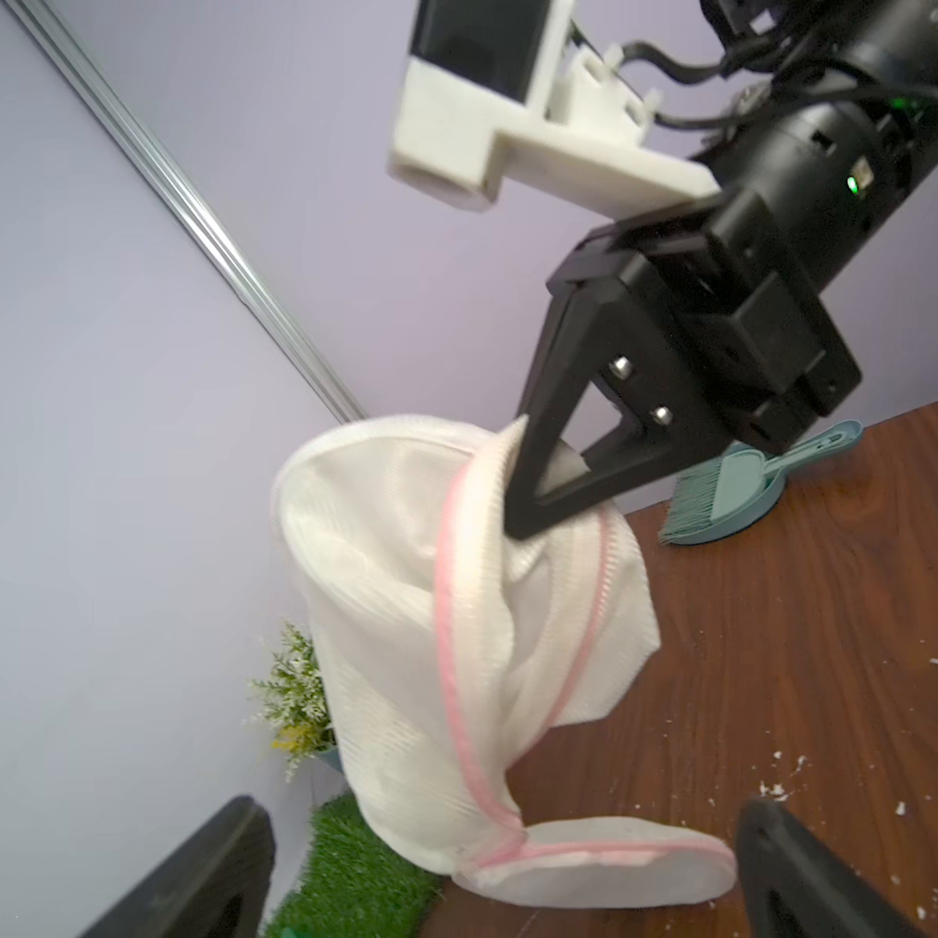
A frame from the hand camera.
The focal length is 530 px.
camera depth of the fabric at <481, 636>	16.0cm
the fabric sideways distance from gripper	0.4cm left
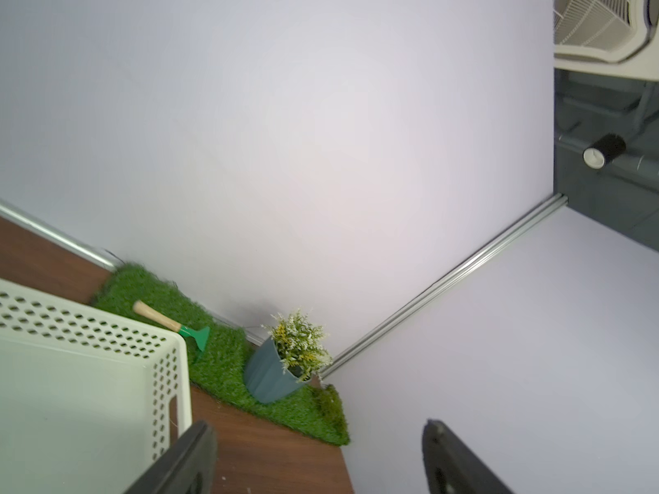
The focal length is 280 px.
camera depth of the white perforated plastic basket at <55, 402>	34.5cm
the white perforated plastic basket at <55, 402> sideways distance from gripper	32.5cm left
